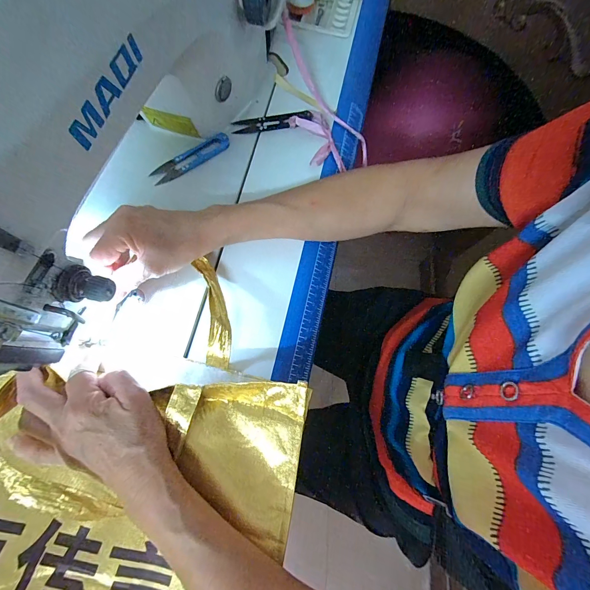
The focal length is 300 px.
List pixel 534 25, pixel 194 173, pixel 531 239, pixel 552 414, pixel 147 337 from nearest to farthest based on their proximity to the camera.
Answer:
pixel 552 414 → pixel 531 239 → pixel 147 337 → pixel 194 173 → pixel 534 25

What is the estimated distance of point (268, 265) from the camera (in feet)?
1.08

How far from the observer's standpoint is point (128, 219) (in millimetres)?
262

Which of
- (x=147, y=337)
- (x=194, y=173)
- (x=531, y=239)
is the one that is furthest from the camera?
(x=194, y=173)

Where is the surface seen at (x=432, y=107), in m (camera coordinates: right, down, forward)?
(0.339, -0.459, 0.730)

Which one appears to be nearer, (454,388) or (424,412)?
(454,388)

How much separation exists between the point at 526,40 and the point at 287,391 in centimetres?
75.1

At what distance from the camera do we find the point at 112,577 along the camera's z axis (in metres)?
0.23

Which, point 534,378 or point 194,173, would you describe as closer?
point 534,378

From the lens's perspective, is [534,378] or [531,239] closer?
[534,378]

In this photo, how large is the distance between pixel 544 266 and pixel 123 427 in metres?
0.34

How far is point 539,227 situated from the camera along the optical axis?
0.730 ft

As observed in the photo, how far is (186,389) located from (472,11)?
0.82 metres

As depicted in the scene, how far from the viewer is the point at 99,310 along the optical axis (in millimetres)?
304

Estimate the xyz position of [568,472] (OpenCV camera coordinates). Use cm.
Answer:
(15.8, 10.3, 17.2)

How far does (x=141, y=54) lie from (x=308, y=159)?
0.691 ft

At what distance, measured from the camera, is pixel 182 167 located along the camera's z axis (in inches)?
13.91

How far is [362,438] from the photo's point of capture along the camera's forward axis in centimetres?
48.5

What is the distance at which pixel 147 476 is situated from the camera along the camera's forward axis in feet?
0.73

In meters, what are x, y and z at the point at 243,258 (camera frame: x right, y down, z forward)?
(-0.057, -0.040, 0.330)

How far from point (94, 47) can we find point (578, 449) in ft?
1.18

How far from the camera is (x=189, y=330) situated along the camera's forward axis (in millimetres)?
311

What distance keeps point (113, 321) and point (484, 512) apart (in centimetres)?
36.4
